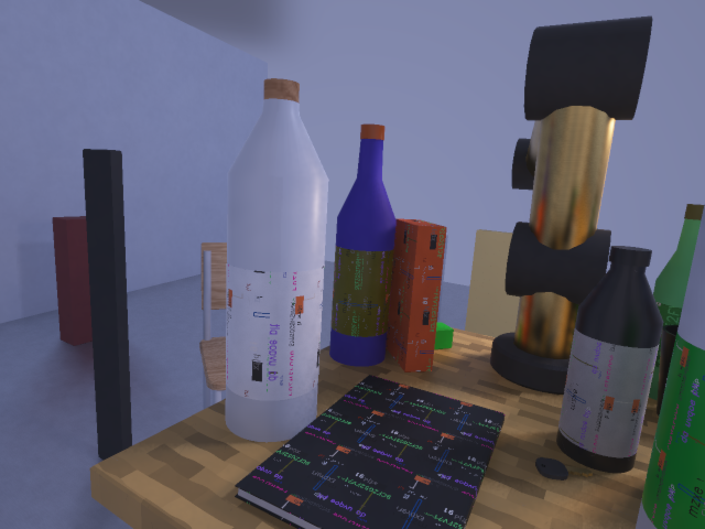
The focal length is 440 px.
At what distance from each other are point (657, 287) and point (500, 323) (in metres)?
2.23

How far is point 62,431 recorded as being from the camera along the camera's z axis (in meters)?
1.85

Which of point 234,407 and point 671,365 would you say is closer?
point 671,365

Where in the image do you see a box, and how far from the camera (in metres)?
[415,293], 0.531 metres

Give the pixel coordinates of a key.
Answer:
(559, 470)

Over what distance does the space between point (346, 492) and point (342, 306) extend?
0.26 metres

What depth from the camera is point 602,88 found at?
1.405 ft

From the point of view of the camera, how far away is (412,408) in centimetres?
44.4

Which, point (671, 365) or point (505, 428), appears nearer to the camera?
point (671, 365)

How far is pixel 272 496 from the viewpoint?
309mm

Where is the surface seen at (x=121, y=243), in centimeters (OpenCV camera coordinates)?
(-78.1, -7.3, 147.6)

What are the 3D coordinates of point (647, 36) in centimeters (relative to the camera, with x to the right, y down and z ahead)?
(27.3, -21.0, 40.3)

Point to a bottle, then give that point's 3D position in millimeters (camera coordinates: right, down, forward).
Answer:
(274, 273), at (-64, 8, 360)

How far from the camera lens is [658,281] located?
0.52m

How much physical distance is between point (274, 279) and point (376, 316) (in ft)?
0.72

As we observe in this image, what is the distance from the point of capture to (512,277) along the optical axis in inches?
20.94

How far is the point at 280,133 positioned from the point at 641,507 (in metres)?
0.37

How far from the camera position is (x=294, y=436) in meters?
0.38

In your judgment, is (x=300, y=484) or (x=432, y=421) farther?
(x=432, y=421)

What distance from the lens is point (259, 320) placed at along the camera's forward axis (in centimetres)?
36.7
